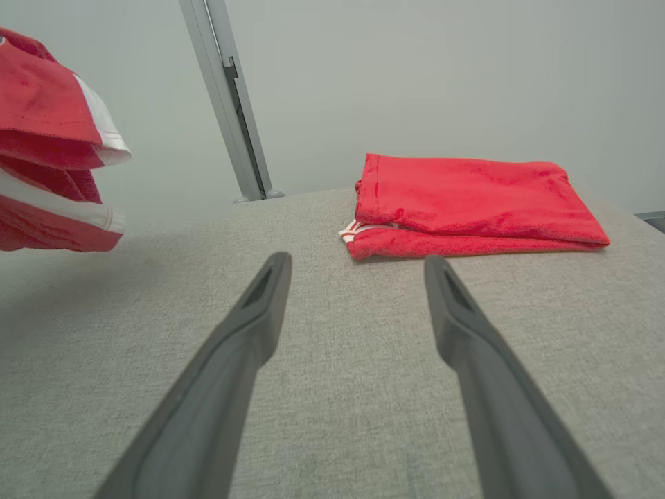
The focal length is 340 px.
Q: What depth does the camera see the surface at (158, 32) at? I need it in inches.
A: 22.1 inches
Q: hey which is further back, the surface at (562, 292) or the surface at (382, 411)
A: The surface at (562, 292)
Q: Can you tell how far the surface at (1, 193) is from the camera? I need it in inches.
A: 7.9 inches
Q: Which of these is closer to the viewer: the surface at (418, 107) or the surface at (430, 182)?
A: The surface at (430, 182)
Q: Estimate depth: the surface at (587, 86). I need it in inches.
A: 23.2 inches
